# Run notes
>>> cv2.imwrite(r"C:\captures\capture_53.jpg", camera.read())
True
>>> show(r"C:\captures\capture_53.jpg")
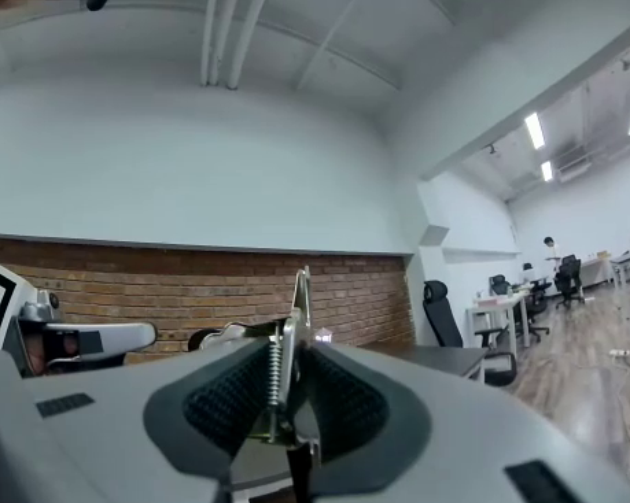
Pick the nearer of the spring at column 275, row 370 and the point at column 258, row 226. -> The spring at column 275, row 370.
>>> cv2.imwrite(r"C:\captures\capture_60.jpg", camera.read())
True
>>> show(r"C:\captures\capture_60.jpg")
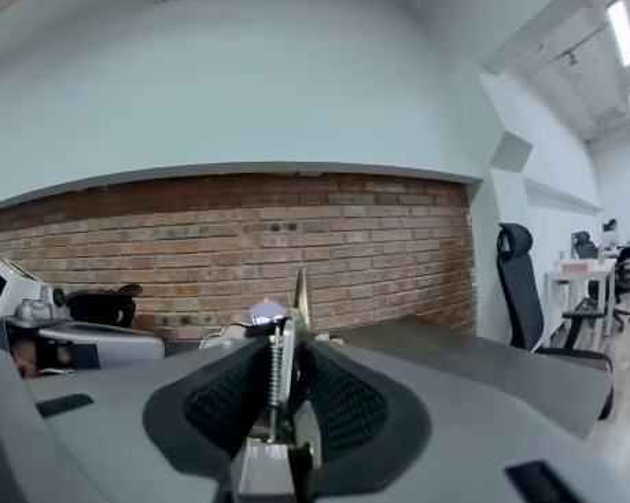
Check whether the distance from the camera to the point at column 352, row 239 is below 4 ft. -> Yep.
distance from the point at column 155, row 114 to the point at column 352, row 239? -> 3.2 ft.
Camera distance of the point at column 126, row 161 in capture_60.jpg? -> 1.8 ft.
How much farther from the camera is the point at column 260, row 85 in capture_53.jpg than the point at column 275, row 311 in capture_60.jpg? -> 3.5 ft.
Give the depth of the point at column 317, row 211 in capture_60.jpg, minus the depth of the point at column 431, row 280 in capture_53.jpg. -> -2.6 ft.
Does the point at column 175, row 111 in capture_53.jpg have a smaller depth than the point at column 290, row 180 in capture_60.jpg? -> Nope.
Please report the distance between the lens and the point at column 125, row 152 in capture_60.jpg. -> 1.8 ft.
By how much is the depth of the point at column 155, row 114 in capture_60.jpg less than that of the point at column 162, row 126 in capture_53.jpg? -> 1.3 ft.
